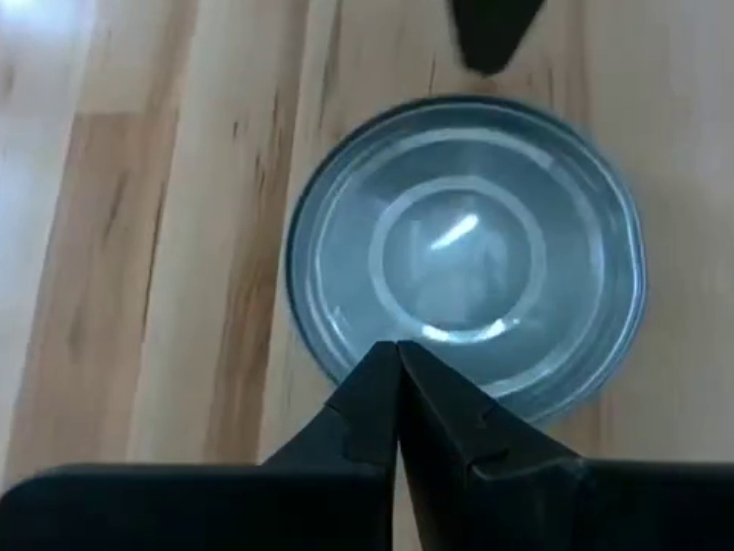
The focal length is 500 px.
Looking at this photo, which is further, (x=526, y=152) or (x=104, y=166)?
(x=104, y=166)

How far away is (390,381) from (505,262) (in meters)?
0.05

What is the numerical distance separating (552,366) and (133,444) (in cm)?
12.9

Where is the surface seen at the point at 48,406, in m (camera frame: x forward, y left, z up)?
(0.163, 0.108, -0.044)

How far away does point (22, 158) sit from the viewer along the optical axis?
0.610 feet

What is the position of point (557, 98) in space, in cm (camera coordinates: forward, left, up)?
(16.0, -6.1, 5.6)

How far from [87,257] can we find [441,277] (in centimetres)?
12.7

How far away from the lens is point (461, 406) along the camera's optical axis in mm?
73

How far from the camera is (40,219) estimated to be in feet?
0.59

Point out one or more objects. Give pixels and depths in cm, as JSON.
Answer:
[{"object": "silvery-blue lid", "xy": [465, 251], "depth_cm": 12.5}]

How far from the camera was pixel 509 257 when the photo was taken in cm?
12.2

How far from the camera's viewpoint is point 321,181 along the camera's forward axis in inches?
4.99

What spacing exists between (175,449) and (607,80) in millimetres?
180

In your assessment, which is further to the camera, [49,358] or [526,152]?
[49,358]

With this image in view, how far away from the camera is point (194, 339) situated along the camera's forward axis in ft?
0.53

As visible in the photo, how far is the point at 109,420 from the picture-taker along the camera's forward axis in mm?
159

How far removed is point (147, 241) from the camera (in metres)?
0.17

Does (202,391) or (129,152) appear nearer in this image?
(202,391)
